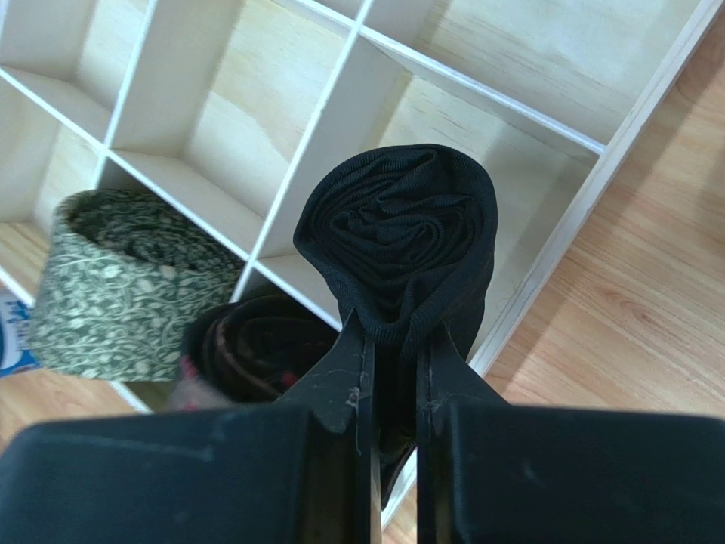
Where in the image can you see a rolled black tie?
(396, 238)

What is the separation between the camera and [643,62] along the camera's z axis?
0.188m

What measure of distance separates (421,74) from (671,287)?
0.467 ft

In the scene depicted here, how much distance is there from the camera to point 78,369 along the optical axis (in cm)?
23.2

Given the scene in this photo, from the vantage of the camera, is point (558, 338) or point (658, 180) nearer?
point (658, 180)

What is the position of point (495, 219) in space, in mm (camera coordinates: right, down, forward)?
(37, -15, 133)

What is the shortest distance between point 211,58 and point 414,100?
12.4cm

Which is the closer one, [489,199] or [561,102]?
[489,199]

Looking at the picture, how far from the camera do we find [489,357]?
0.590ft

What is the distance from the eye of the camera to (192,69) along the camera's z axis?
10.86 inches

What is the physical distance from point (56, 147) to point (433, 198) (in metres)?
0.323

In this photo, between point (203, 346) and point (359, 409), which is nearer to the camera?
point (359, 409)

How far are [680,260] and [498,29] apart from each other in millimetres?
128

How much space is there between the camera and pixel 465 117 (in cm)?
22.4

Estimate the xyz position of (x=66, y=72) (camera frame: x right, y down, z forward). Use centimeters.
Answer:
(-19.4, -13.2, 33.6)

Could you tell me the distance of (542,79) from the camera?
0.207 metres

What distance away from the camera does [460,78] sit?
179 millimetres

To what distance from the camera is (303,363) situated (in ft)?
0.674
